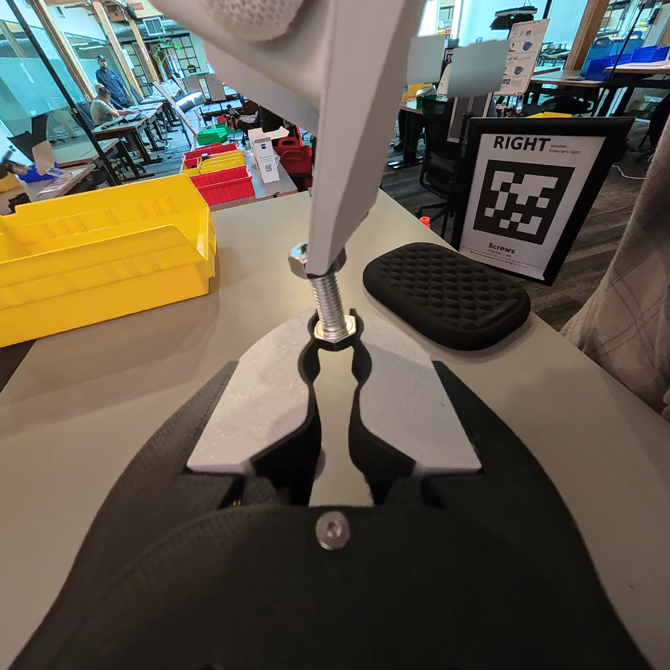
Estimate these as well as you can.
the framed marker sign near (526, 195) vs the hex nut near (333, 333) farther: The framed marker sign
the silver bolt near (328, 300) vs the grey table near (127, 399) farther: The grey table
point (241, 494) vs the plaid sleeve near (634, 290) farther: The plaid sleeve near (634, 290)
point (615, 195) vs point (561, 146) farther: Point (615, 195)
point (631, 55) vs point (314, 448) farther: Point (631, 55)
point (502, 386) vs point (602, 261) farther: Point (602, 261)
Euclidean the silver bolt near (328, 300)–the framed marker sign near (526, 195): 66.3 centimeters
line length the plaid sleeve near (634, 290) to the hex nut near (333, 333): 26.1 centimeters
